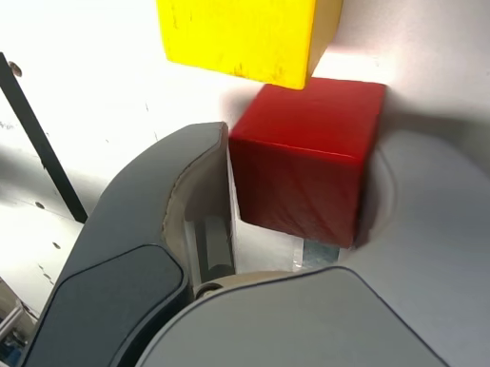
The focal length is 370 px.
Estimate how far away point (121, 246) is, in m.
0.076
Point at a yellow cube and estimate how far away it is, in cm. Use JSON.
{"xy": [245, 3], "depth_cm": 8.2}
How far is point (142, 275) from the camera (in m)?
0.070
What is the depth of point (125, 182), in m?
0.094
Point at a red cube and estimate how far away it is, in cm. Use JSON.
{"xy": [310, 160], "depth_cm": 10.0}
